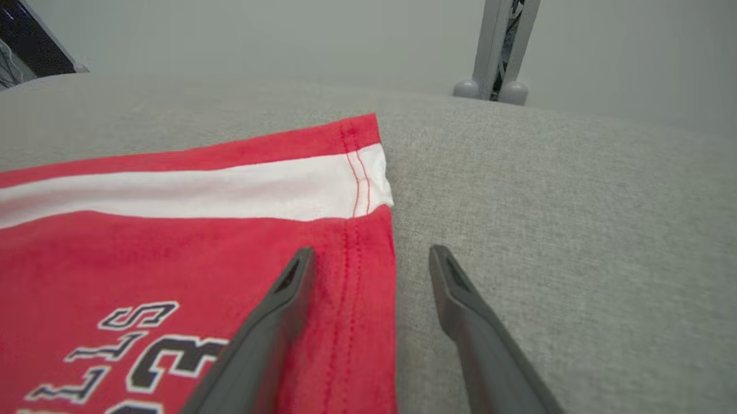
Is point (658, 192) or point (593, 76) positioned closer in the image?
point (658, 192)

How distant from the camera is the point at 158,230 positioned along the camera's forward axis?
0.396 feet

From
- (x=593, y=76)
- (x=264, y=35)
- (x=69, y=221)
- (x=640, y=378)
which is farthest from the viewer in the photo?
(x=264, y=35)

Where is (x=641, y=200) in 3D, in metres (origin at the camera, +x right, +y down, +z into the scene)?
(0.129, -0.002, 0.130)

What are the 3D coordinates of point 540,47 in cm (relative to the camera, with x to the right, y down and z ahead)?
(22.9, -20.9, 37.0)

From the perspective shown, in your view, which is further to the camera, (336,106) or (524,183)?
(336,106)

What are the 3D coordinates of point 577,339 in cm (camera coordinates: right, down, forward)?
(7.0, 4.5, 9.3)

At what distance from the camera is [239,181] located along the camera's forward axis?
13.6cm

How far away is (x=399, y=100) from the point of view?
0.686 feet

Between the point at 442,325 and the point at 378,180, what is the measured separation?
0.226 ft

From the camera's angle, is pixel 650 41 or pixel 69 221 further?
pixel 650 41

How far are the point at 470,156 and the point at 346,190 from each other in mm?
76

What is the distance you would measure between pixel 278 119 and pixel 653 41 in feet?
1.424

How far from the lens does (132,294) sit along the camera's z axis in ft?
0.333

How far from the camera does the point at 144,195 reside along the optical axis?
0.134 meters

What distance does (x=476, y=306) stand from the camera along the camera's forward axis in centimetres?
7.8

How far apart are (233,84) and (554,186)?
0.261 meters

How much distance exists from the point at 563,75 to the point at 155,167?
1.558 ft

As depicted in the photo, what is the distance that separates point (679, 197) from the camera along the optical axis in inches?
5.14

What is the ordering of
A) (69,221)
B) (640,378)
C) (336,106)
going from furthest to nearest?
(336,106)
(69,221)
(640,378)

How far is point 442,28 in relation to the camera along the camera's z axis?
38.2 cm

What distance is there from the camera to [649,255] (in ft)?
0.364

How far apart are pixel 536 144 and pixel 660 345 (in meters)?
0.111
